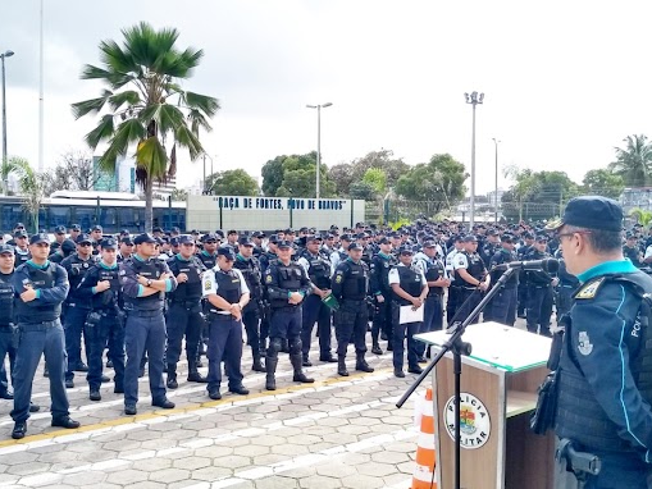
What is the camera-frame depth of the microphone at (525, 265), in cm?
309.0
